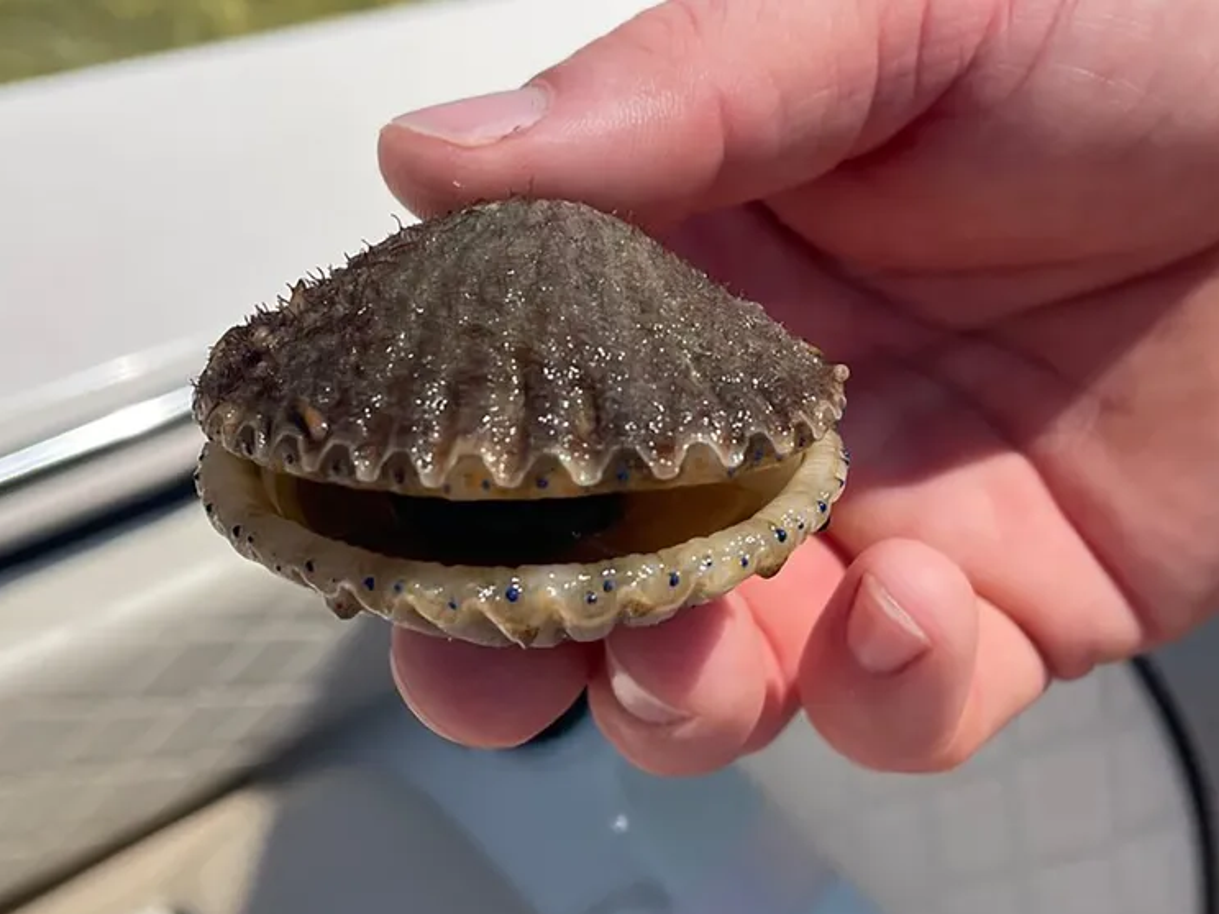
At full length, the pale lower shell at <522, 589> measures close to 5.3 centimeters.
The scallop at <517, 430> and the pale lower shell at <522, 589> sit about 1.4 centimeters from each other.
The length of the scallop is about 5.8 centimeters.
